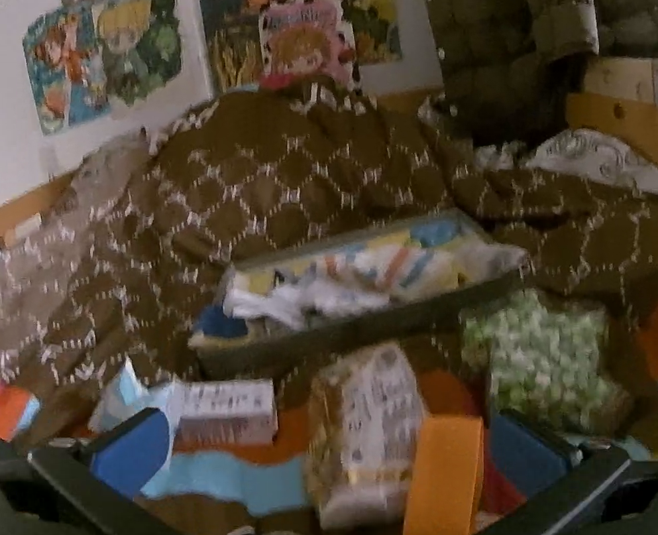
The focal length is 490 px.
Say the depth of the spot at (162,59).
121.8 cm
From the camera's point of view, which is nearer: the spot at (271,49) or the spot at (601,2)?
the spot at (601,2)
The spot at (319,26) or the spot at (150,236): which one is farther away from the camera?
the spot at (319,26)
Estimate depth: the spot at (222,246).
78.7 cm
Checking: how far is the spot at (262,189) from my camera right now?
84.3 cm
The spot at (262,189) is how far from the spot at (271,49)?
60.2 cm
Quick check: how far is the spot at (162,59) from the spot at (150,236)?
65.3 cm
